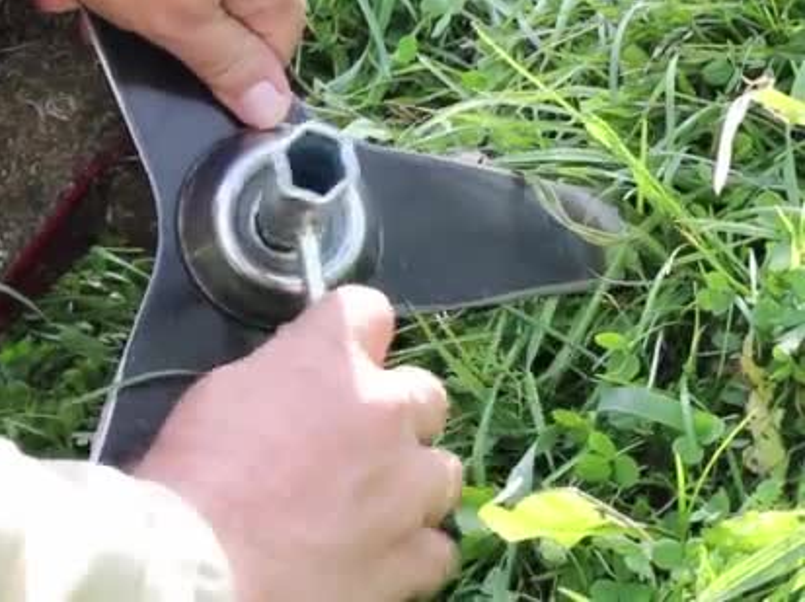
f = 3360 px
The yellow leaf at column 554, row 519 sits 124 cm from the camera.
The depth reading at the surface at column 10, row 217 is 140 cm.
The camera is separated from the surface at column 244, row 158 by 130 cm.
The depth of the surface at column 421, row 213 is 132 cm.
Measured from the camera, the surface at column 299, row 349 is 123 cm away.
